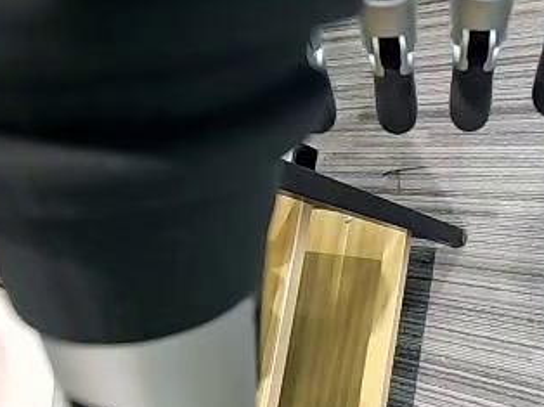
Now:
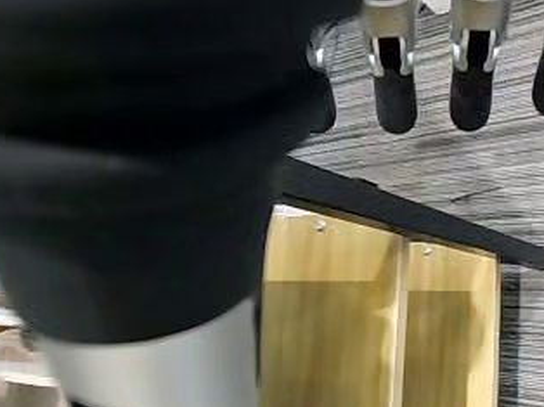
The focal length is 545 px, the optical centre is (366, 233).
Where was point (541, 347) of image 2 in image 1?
[445, 317]
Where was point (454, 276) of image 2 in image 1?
[369, 244]
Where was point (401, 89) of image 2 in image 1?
on the gripper
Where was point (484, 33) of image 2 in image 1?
on the gripper
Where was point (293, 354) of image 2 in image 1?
hidden
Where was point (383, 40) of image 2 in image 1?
on the gripper
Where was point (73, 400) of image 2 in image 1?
on the gripper
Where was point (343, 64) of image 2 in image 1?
hidden
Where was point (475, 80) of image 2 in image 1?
on the gripper
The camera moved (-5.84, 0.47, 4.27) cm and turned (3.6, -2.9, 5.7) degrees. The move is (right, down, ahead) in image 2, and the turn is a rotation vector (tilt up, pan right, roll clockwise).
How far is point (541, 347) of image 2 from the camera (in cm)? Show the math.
Match in image 1: (445, 317)
Lens distortion: small
With the camera's turn undone = (445, 317) rotated by (-3.6, 2.9, -5.7) degrees = (484, 343)
Disparity in x = 484 - 541 = -57 px
Pixels from centre = 484 - 366 = 118 px
Depth = (focal length × move right - pixels from centre × move ahead) / disparity = (545 × (-5.84) - 118 × 4.27) / (-57) = (-3182.8 - 503.86) / (-57) = -3686.66 / (-57) = 64.7 cm
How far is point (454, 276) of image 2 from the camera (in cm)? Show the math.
Match in image 1: (369, 244)
Lens distortion: small
With the camera's turn undone = (369, 244) rotated by (-3.6, 2.9, -5.7) degrees = (399, 277)
Disparity in x = 399 - 454 = -55 px
Pixels from centre = 399 - 366 = 33 px
Depth = (focal length × move right - pixels from centre × move ahead) / disparity = (545 × (-5.84) - 33 × 4.27) / (-55) = (-3182.8 - 140.91) / (-55) = -3323.71 / (-55) = 60.4 cm
